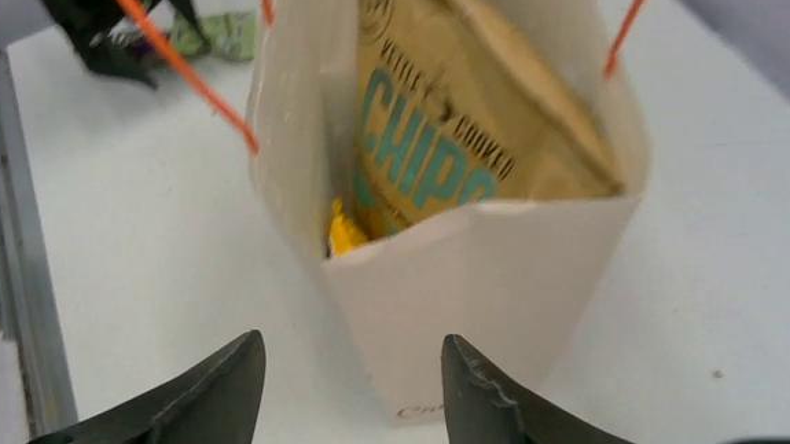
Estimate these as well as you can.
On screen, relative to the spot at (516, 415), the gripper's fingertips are higher.
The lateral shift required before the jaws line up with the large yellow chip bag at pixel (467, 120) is 49 millimeters right.
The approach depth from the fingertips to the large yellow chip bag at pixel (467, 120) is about 142 millimeters.
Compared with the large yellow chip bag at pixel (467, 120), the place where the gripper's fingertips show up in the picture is lower.
